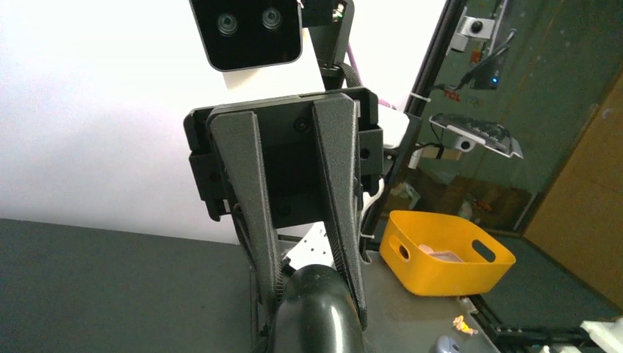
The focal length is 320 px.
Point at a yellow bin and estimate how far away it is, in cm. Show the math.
Location: (463, 275)
Edges: (379, 249), (514, 262)
Size in pixels = sqrt((514 - 379)**2 + (262 - 249)**2) = 136 px
Actual size ~ 32.2 cm
Depth = focal length * actual size / size in pixels = 320 * 32.2 / 136 = 75.8 cm
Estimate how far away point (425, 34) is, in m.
0.66
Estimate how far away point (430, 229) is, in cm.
91.6
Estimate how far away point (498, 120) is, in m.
2.80
